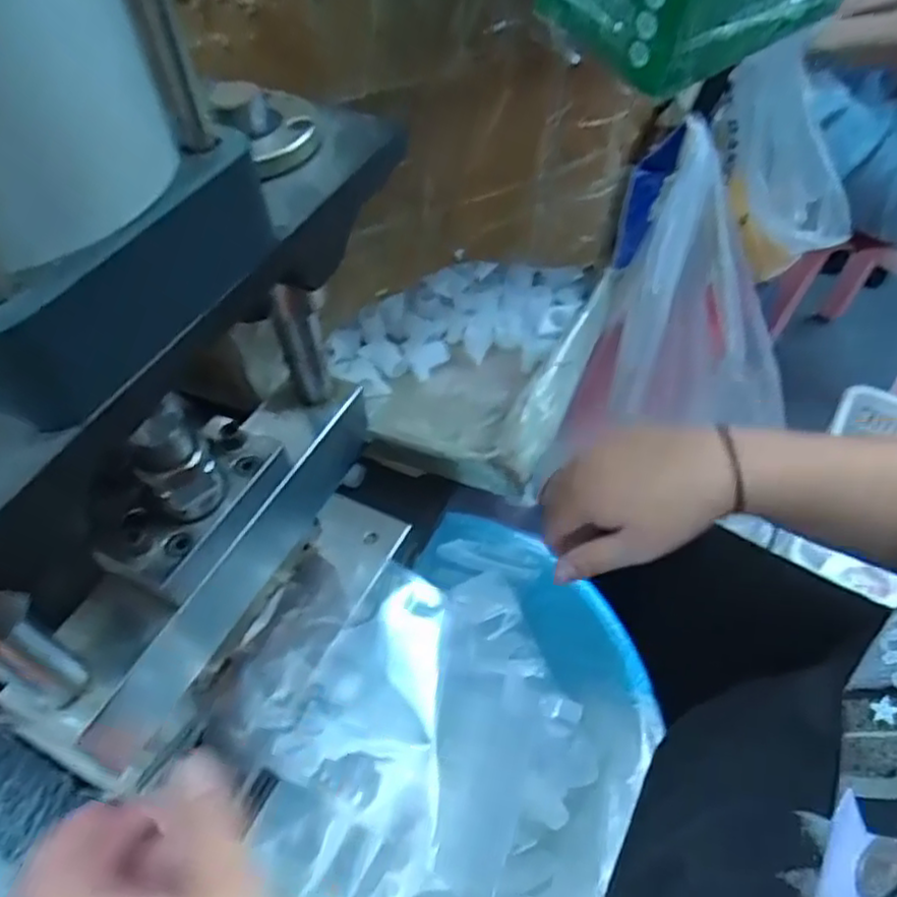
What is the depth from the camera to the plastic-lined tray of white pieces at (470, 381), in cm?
54.1
